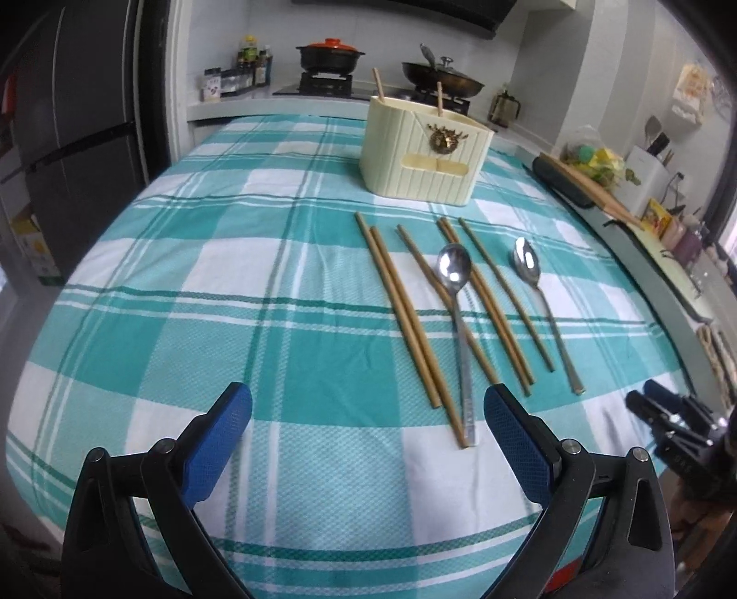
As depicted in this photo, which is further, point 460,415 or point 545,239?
point 545,239

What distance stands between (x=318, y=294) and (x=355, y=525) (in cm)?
16.9

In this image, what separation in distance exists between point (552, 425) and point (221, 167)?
0.524 m

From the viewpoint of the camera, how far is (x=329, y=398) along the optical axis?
0.168 meters

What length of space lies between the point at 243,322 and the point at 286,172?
0.910ft

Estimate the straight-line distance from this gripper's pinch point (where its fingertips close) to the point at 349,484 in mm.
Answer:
63

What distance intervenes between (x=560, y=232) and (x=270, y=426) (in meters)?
0.533

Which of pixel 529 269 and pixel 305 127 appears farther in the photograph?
pixel 305 127

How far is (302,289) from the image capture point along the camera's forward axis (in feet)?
0.743

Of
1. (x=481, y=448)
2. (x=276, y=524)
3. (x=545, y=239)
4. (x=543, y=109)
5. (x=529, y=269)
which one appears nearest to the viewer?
(x=276, y=524)

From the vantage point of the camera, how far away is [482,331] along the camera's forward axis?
22.7cm

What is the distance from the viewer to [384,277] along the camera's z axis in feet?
0.814

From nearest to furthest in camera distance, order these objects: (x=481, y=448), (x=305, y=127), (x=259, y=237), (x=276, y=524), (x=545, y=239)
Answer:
(x=276, y=524), (x=481, y=448), (x=259, y=237), (x=545, y=239), (x=305, y=127)

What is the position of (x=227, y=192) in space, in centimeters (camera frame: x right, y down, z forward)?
(-18.0, -14.5, 31.7)

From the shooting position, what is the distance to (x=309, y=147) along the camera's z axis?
0.468 metres

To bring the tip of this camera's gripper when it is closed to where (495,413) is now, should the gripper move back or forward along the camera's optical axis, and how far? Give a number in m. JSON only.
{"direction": "back", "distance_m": 0.032}

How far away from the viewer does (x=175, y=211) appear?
279 millimetres

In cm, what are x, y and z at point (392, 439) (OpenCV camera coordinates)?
(1.6, 7.9, 15.5)

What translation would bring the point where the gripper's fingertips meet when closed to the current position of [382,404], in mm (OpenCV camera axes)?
(10, 27, 40)

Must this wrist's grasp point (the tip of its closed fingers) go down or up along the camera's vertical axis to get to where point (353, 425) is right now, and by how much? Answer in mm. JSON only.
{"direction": "down", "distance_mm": 37}

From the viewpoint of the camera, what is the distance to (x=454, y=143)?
12.11 inches

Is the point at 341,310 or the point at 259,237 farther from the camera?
the point at 259,237

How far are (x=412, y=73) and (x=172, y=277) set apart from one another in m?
1.021

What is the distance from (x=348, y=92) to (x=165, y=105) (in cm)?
59.9

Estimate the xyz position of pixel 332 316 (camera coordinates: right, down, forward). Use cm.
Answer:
(-2.5, 0.8, 21.3)

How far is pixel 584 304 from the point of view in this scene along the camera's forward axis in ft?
0.940

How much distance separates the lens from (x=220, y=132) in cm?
51.2
